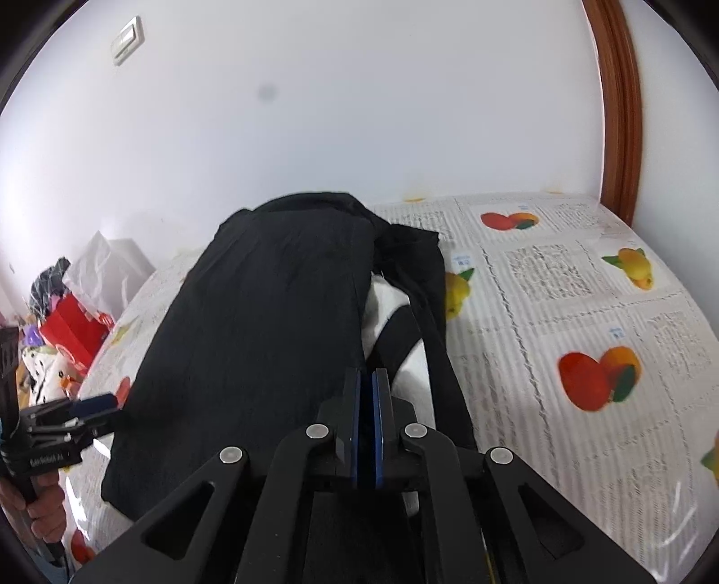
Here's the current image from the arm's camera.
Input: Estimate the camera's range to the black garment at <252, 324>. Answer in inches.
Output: 7 inches
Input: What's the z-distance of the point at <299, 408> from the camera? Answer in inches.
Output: 5 inches
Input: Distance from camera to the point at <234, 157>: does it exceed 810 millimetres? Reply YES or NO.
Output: NO
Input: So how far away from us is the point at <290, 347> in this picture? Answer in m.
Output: 0.16 metres
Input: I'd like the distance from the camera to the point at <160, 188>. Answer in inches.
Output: 16 inches
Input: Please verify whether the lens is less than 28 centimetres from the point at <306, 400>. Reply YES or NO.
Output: YES
